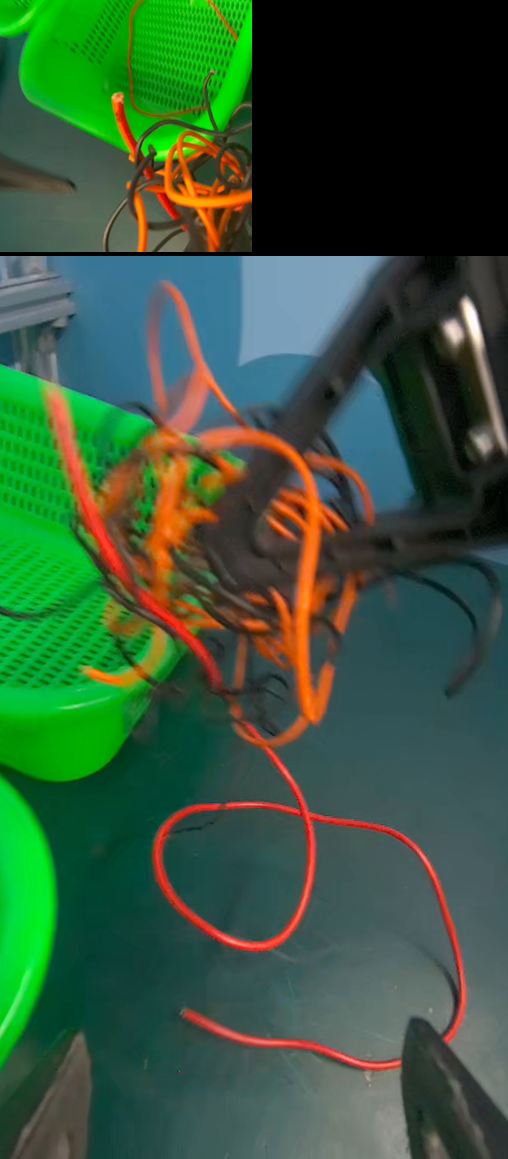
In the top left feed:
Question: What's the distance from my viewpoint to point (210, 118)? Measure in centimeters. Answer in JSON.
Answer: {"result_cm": 19.1}

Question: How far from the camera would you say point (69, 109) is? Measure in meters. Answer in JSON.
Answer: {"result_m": 0.282}

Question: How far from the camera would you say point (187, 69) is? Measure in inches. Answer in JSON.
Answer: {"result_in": 12.8}

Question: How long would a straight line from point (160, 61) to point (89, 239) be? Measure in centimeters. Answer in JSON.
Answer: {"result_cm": 20.4}

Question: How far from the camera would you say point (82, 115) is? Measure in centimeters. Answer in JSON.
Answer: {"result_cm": 26.9}

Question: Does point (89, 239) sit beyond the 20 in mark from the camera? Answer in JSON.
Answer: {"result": false}

